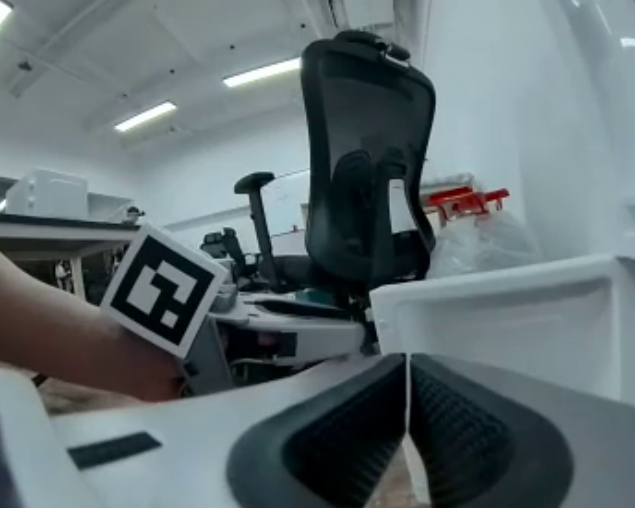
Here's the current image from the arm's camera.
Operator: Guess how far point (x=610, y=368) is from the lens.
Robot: Estimated at 7.1 inches.
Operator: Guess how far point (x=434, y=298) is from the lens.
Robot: Estimated at 11.9 inches.
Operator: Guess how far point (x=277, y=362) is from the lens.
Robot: Estimated at 8.6 inches.
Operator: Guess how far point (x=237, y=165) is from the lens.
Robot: Estimated at 180.0 inches.
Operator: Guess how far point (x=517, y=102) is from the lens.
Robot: Estimated at 27.7 inches.
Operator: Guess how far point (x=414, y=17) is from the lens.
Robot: Estimated at 80.5 inches.
